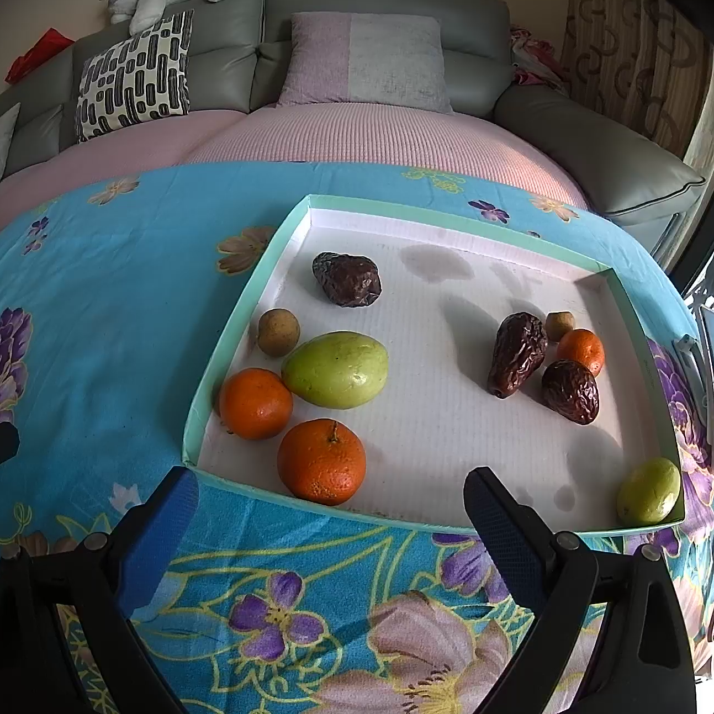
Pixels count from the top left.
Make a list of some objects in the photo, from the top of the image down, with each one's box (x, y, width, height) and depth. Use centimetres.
- dried red date: [312, 252, 69, 55], 19.5 cm
- small brown fruit: [257, 309, 43, 48], 18.1 cm
- small brown fruit: [545, 311, 30, 31], 19.3 cm
- dried red date: [488, 312, 60, 87], 17.0 cm
- orange fruit: [556, 329, 49, 48], 17.1 cm
- green fruit: [281, 331, 107, 78], 15.6 cm
- orange fruit: [219, 368, 74, 72], 15.0 cm
- orange fruit: [277, 419, 89, 87], 13.2 cm

